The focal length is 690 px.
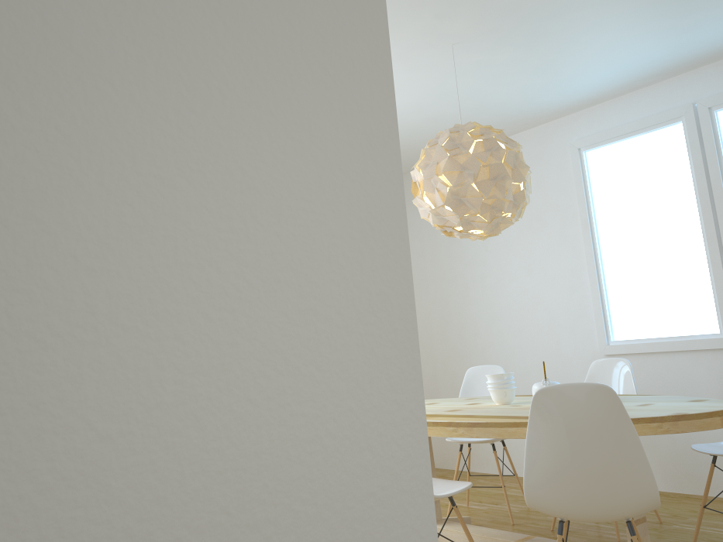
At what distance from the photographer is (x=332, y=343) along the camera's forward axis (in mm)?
380

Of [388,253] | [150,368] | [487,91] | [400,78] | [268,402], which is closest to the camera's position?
[150,368]

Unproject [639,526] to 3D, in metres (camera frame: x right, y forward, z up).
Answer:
(1.18, 3.01, -1.08)

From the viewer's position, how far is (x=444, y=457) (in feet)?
20.2

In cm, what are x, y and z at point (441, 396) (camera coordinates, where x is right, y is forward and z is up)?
(71, 617, -110)

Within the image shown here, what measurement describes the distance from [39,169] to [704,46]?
458 centimetres

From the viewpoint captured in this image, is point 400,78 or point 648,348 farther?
point 648,348

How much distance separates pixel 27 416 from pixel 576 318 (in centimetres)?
517

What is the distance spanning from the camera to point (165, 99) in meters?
0.33

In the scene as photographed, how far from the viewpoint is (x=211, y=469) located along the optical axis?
0.32 meters

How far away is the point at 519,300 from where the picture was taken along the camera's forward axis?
18.1ft

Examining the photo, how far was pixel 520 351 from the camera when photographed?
552 centimetres

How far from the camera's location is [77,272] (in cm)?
30

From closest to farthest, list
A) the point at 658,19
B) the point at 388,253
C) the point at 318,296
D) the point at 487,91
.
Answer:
the point at 318,296, the point at 388,253, the point at 658,19, the point at 487,91

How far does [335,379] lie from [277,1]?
218mm

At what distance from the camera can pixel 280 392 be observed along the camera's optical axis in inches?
13.9

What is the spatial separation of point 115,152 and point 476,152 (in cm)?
320

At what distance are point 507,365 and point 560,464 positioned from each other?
11.0 ft

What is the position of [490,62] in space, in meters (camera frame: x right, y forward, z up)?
(0.77, 4.05, 1.26)

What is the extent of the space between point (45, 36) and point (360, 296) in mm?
209

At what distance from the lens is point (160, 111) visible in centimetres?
33

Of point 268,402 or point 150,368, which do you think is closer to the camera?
point 150,368

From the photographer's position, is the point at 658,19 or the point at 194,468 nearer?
the point at 194,468
